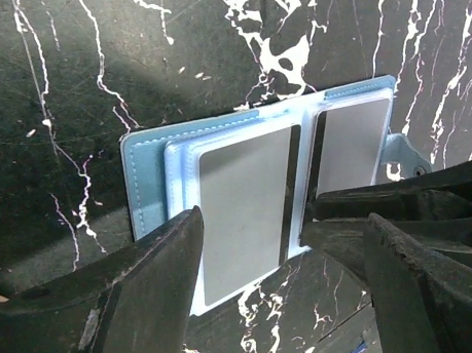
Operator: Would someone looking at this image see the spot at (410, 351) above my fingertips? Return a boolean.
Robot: False.
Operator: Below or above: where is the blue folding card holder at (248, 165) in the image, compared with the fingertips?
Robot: In the image, the blue folding card holder at (248, 165) is above the fingertips.
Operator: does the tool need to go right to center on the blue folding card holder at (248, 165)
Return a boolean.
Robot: false
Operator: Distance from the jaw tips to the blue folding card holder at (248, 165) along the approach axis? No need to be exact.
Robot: Around 3 cm to go.
